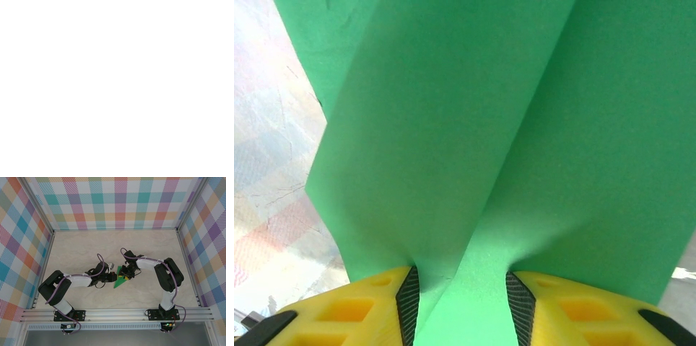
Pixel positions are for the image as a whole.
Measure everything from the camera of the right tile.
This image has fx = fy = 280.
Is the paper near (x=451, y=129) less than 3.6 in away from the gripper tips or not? yes
